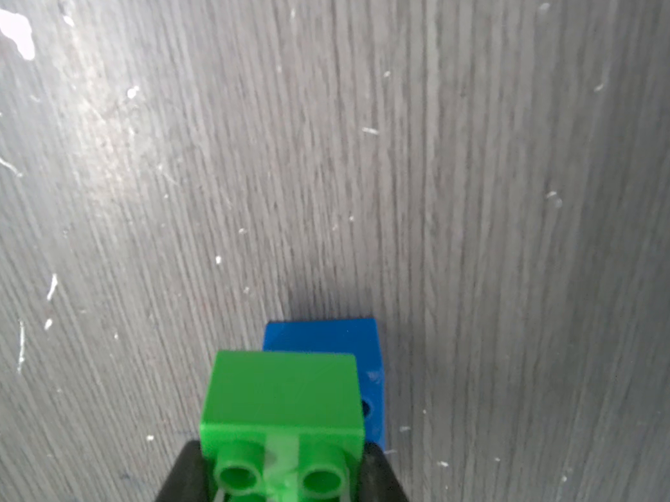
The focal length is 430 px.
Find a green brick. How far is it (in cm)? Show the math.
Location: (283, 404)
Edge pixels: (202, 444), (362, 450)
Apparent span = sqrt((362 - 202)^2 + (450 - 444)^2) = 160 px
Actual span: about 3.2 cm
Depth = focal length * actual span / apparent span = 430 * 3.2 / 160 = 8.6 cm
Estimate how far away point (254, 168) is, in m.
0.107
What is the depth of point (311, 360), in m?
0.094
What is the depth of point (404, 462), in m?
0.149
